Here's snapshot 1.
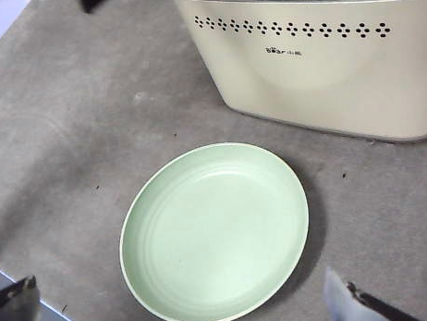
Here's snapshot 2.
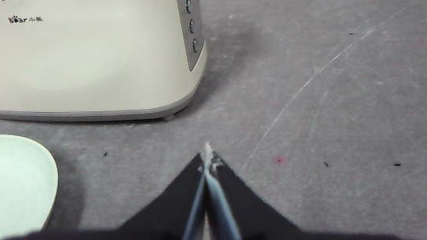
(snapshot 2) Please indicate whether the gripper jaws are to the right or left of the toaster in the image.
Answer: Right.
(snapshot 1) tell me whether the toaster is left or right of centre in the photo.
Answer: Right.
